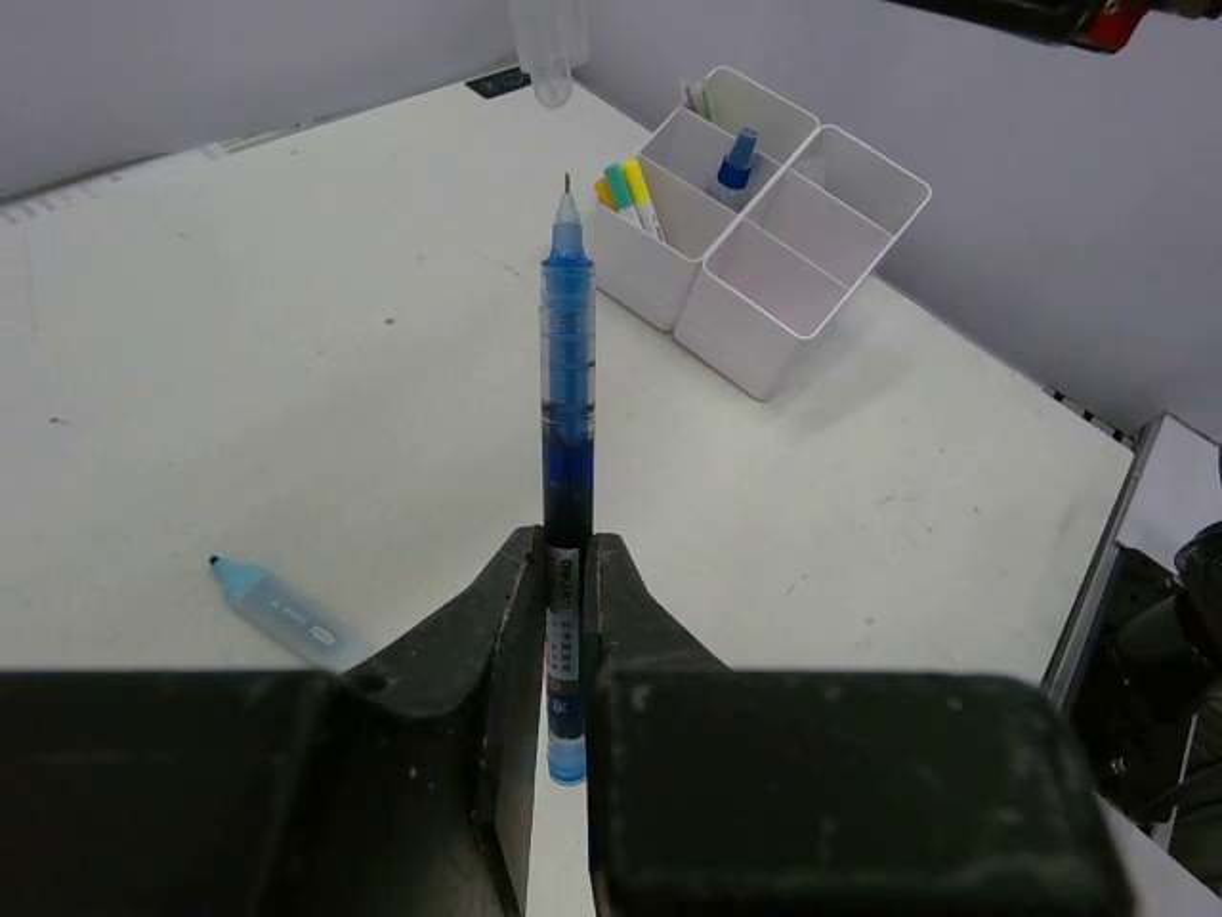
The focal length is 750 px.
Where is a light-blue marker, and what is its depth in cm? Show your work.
Pixel: (281, 612)
Edge pixels: (271, 634), (299, 594)
Apparent size = √((299 - 271)² + (634 - 594)²) = 49 px
Real size ≈ 2.4 cm
Depth = focal length × real size / apparent size = 750 × 2.4 / 49 = 36.7 cm
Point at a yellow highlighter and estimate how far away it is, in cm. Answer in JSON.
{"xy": [638, 190], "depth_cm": 53.2}
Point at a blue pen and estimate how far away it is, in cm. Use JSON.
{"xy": [566, 310], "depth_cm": 12.6}
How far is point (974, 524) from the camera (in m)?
0.539
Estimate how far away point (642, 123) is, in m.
0.818
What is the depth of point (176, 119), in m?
0.589
